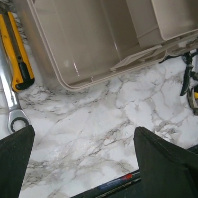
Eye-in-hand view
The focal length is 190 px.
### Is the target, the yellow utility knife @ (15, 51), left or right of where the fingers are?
Easy: left.

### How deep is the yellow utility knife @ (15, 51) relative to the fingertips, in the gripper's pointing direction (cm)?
Something like 18.0 cm.

